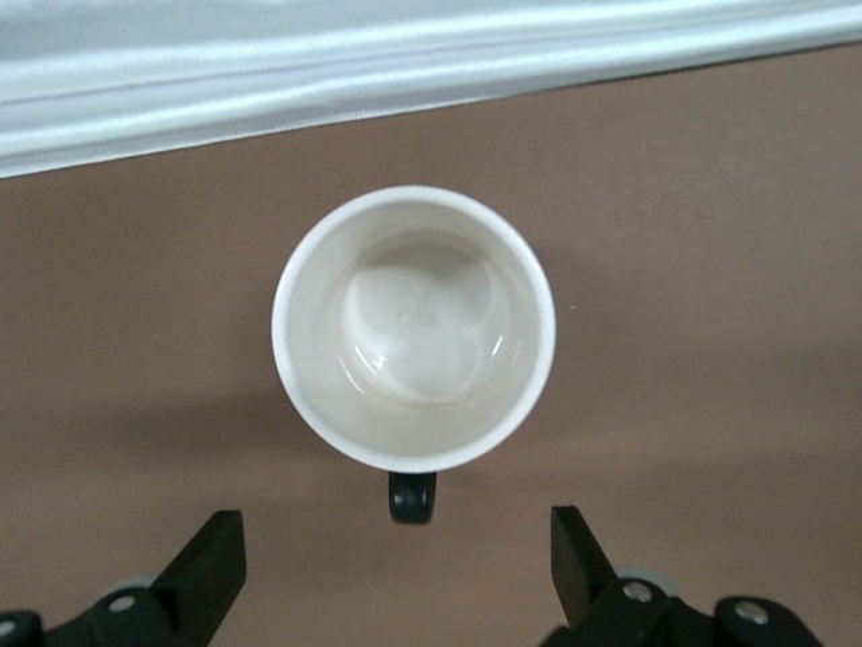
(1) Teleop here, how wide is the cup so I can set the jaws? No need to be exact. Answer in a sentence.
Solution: The true width of the cup is 110 millimeters.
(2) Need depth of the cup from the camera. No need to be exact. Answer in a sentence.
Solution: The distance from the camera to the cup is 243 millimeters.
